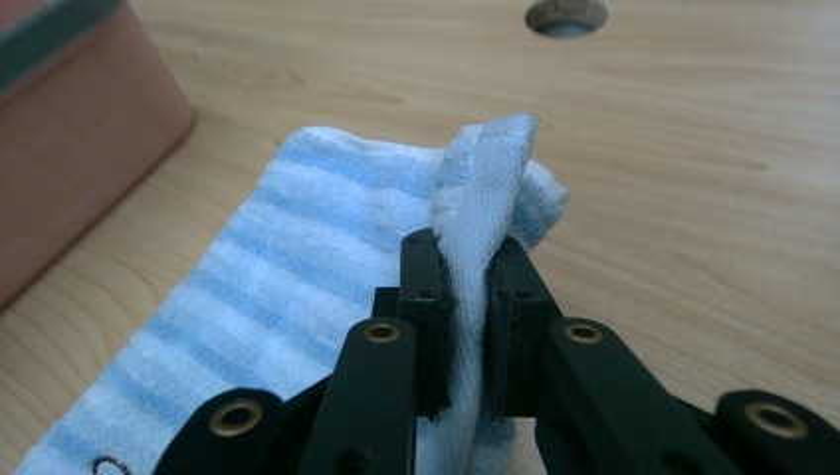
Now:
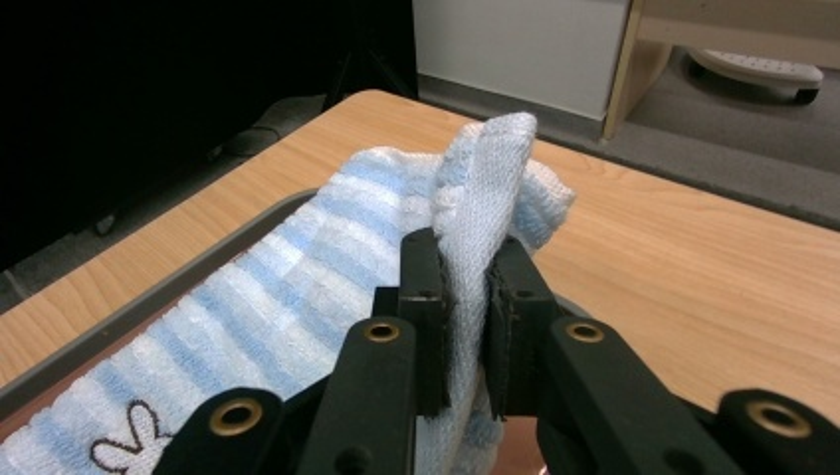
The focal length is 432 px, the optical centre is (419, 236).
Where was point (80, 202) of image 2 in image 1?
out of view
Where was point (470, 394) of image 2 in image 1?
on the gripper
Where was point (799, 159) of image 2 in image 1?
out of view
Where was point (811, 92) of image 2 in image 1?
out of view
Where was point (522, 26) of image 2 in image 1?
out of view
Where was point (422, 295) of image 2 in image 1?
on the gripper
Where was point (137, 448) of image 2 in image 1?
out of view
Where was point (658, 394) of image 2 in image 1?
on the gripper
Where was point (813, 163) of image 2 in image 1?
out of view
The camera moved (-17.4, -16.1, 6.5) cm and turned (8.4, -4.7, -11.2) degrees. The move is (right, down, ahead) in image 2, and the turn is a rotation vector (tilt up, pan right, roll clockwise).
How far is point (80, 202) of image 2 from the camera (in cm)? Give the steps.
In image 1: out of view, so can't triangulate
Depth by eye ≈ 113.5 cm
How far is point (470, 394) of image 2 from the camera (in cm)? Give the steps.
In image 1: it moves with the camera, so can't triangulate
Depth by eye ≈ 8.8 cm
